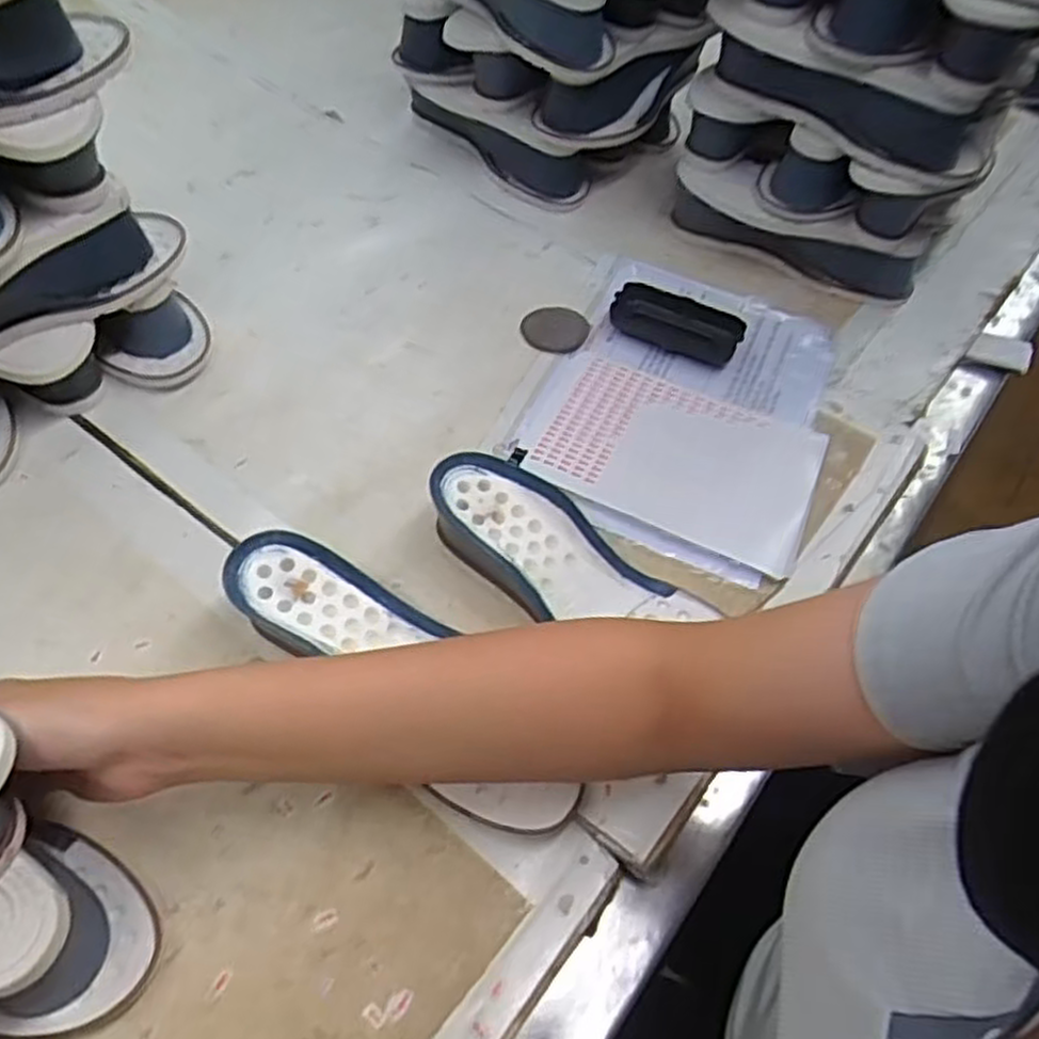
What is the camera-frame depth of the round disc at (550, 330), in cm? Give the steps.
Edge pixels: (519, 330), (590, 330)
Actual size across the view: about 6.2 cm
Size in the image = 590 - 519 = 71 px
Focal length: about 830 px
Depth = focal length * actual size / size in the image = 830 * 6.2 / 71 = 72.5 cm
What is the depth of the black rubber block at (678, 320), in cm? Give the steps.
Edge pixels: (612, 300), (737, 348)
Actual size across the view: about 11.4 cm
Size in the image = sqrt((737 - 612)^2 + (348 - 300)^2) = 134 px
Depth = focal length * actual size / size in the image = 830 * 11.4 / 134 = 70.6 cm
